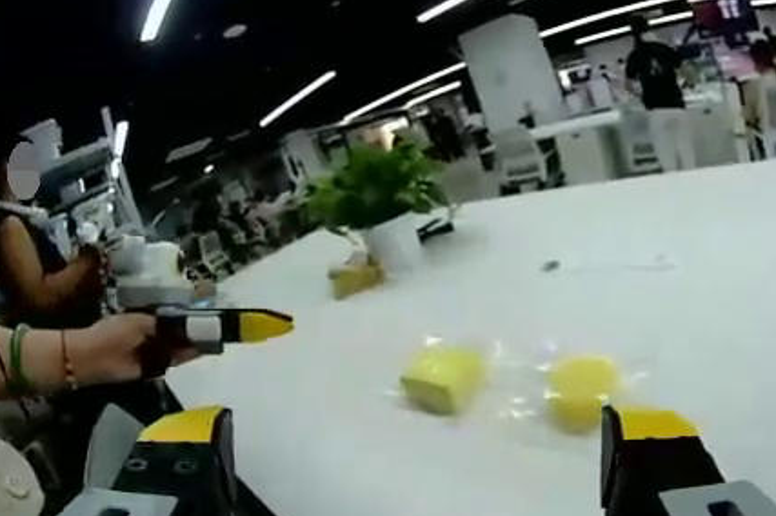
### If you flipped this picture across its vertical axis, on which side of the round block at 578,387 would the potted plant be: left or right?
right

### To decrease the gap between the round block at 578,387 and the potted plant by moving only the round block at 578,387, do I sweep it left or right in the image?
left

